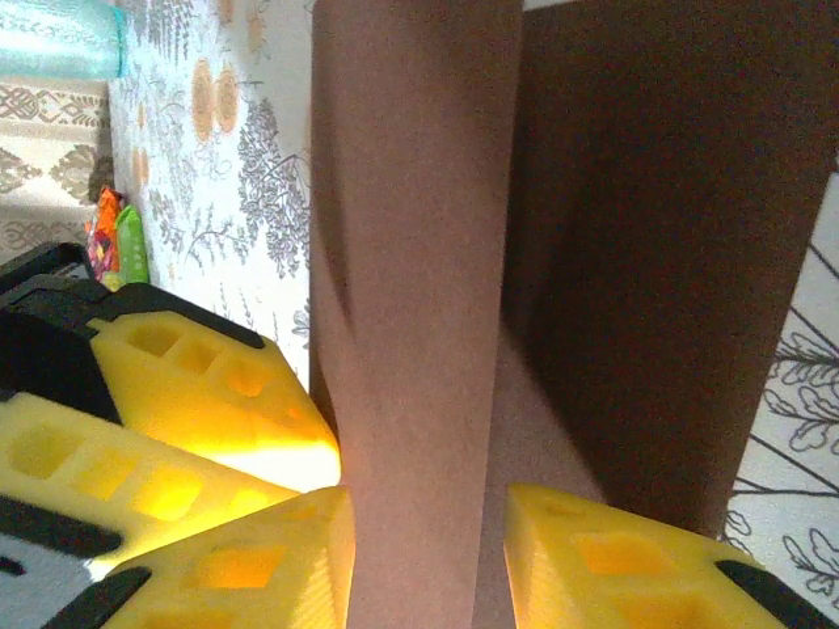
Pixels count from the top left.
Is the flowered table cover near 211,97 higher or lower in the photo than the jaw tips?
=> higher
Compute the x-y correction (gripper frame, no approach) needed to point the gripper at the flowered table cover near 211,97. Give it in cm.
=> 10.3 centimeters to the left; 6.3 centimeters up
